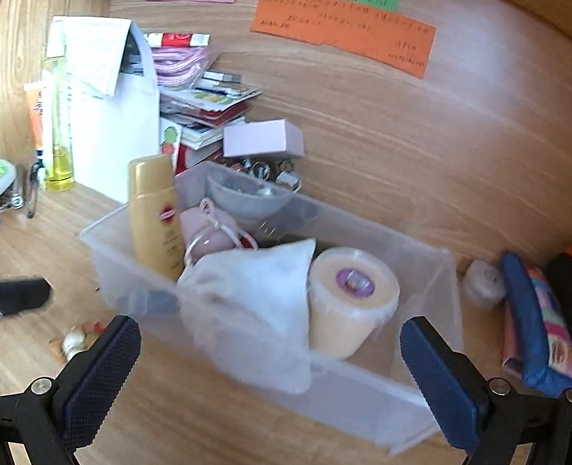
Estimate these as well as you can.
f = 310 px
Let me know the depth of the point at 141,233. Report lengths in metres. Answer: 0.209
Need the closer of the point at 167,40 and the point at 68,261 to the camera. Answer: point at 68,261
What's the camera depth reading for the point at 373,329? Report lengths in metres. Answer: 0.200
